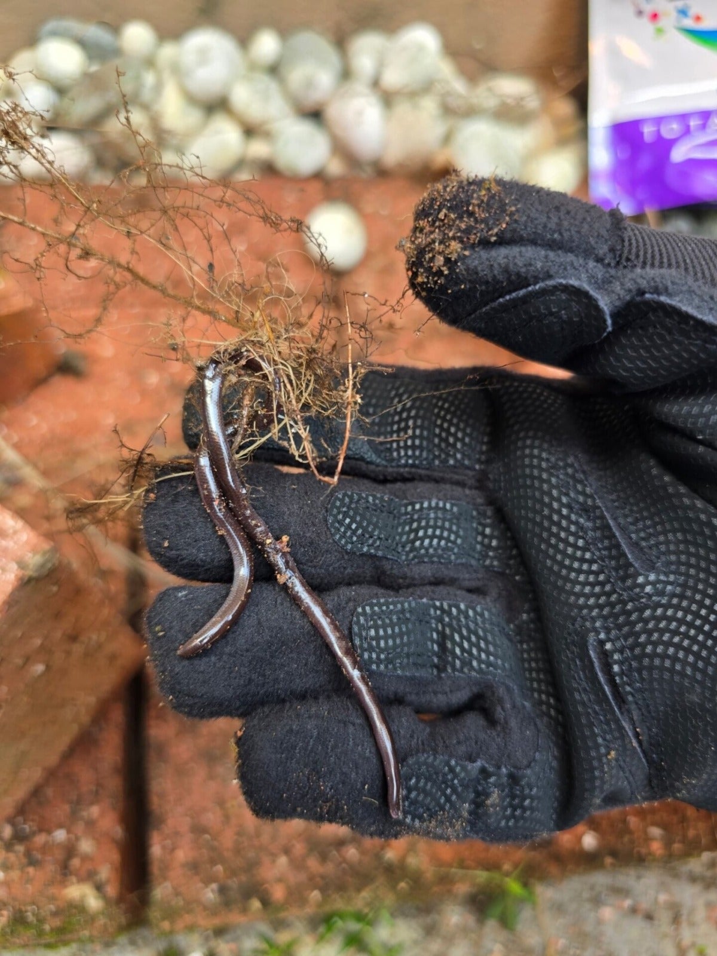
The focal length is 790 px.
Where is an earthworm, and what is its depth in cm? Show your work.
Position in the image: (282, 569)
Endpoints: (202, 382), (401, 814)
Size in pixels = √((401 - 202)² + (814 - 382)²) = 476 px
Actual size ≈ 8.4 cm
Depth = focal length · actual size / size in pixels = 790 · 8.4 / 476 = 13.9 cm
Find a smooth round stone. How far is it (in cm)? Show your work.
Position in the image: (490, 146)
Endpoints: (450, 146), (535, 147)
Size in pixels = √((535 - 450)² + (147 - 146)²) = 85 px
Actual size ≈ 2.6 cm
Depth = focal length · actual size / size in pixels = 790 · 2.6 / 85 = 24.2 cm
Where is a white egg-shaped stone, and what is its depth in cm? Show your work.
Position in the image: (357, 122)
Endpoints: (345, 83), (370, 162)
Size in pixels = √((370 - 345)² + (162 - 83)²) = 83 px
Actual size ≈ 2.4 cm
Depth = focal length · actual size / size in pixels = 790 · 2.4 / 83 = 22.8 cm
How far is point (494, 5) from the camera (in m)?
0.23
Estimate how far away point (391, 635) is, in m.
0.14
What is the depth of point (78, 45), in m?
0.23
